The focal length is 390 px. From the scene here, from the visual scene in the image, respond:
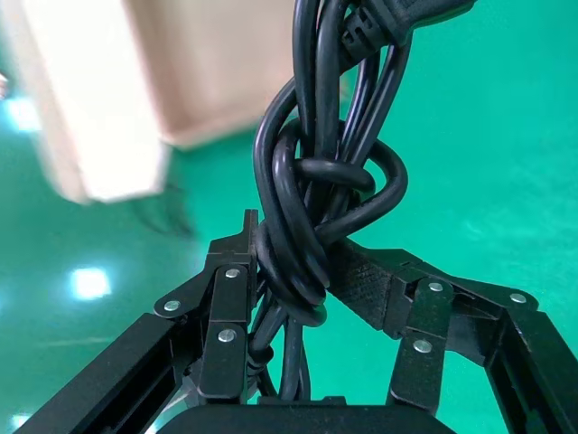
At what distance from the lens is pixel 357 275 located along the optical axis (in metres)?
0.141

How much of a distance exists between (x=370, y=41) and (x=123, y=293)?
49.2 cm

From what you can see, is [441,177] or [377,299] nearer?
[377,299]

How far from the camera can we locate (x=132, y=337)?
0.093 meters

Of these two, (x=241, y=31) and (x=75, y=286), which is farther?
(x=75, y=286)

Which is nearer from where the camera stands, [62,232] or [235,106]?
[235,106]

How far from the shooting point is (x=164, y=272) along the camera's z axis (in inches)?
19.25

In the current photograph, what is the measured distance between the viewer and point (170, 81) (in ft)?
1.342

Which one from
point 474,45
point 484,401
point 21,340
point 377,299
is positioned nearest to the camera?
point 377,299

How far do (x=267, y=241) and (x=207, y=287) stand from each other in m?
0.030

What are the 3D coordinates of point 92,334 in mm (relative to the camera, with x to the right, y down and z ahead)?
(-286, 172, 546)

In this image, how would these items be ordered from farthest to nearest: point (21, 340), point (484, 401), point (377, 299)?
point (21, 340), point (484, 401), point (377, 299)

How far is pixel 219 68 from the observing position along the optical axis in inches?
16.03

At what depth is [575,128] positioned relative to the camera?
0.353 meters

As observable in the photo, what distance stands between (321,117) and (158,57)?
33.8 centimetres

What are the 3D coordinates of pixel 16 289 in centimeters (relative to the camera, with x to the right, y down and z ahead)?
(-41.2, 11.0, 55.7)

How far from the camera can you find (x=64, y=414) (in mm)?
72

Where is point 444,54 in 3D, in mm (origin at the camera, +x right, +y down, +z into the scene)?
(137, -144, 360)

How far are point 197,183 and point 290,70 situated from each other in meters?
0.160

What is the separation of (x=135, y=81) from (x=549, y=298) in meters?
0.463

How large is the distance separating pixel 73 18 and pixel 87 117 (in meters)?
0.106

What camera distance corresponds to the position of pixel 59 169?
18.81 inches

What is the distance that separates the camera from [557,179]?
0.366 metres
